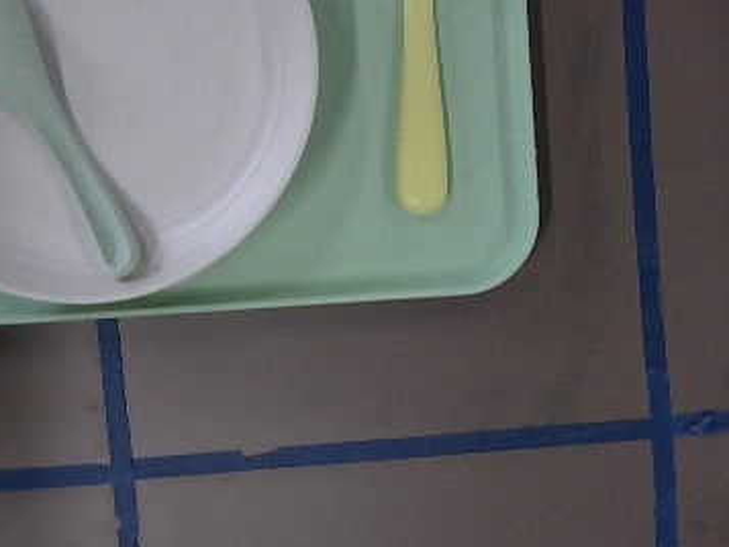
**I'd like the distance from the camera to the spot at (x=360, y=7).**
~41.3 cm.

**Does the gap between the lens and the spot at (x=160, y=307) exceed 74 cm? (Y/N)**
N.

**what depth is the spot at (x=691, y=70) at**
~40.3 cm.

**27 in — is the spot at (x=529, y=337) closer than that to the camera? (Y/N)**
Y.

